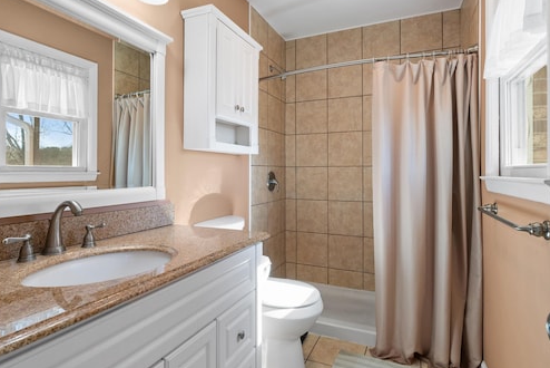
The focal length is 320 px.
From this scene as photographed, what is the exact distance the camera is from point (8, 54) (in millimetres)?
979

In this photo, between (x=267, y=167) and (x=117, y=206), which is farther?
(x=267, y=167)

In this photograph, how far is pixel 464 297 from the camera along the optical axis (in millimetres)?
1928

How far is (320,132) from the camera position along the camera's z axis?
294 cm

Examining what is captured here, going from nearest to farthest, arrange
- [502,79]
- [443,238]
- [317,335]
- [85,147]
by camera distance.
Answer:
[85,147] → [502,79] → [443,238] → [317,335]

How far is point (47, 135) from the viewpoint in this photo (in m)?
1.10

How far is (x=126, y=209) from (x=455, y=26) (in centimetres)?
271

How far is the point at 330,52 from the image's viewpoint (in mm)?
2900

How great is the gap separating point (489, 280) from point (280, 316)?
1.12 m

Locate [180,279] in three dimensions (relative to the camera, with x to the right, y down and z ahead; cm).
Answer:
(-28, 28, 94)

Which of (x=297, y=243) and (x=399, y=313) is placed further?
(x=297, y=243)

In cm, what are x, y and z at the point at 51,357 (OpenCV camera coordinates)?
(-43, 33, 62)

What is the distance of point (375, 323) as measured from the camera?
2.25 m

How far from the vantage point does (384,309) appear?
204 cm

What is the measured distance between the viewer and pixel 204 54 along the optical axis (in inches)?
64.7

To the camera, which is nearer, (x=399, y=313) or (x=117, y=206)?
(x=117, y=206)

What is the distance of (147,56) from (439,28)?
229 cm

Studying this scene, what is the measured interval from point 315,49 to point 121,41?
2.01 metres

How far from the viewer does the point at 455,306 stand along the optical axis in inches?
76.2

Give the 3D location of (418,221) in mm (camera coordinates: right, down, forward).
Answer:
(857, 221, 1954)

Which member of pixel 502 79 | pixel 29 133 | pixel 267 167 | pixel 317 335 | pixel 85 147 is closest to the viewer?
pixel 29 133

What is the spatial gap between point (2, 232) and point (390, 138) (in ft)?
6.40

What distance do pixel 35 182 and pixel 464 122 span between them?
83.2 inches
